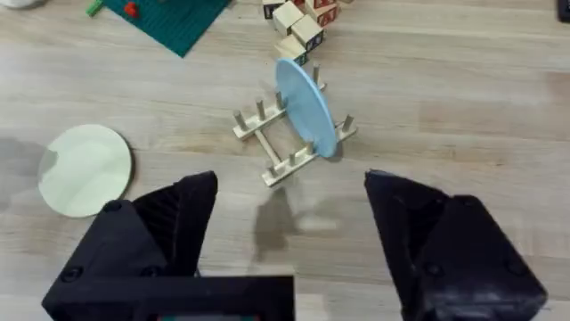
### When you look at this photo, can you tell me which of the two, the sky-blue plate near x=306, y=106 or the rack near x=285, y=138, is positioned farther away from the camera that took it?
the rack

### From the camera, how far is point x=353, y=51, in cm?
approximately 43.1 centimeters

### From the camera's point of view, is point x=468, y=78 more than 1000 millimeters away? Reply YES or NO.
NO

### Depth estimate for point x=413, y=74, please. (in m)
approximately 0.421 meters

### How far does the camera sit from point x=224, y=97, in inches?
approximately 16.6 inches

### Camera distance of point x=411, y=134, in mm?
approximately 403 millimeters

